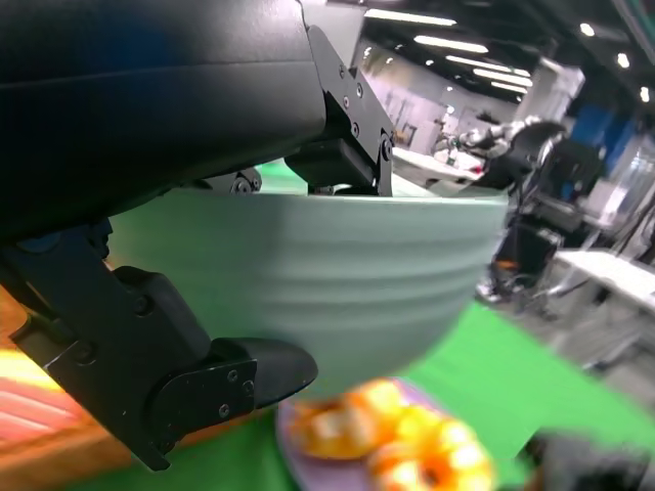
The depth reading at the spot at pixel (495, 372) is 602 mm.
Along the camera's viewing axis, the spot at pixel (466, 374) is 573 mm out.
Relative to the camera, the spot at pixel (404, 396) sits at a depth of 467 mm.
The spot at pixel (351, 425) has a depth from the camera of 348 mm.
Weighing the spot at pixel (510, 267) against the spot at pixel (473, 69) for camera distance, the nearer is the spot at pixel (510, 267).
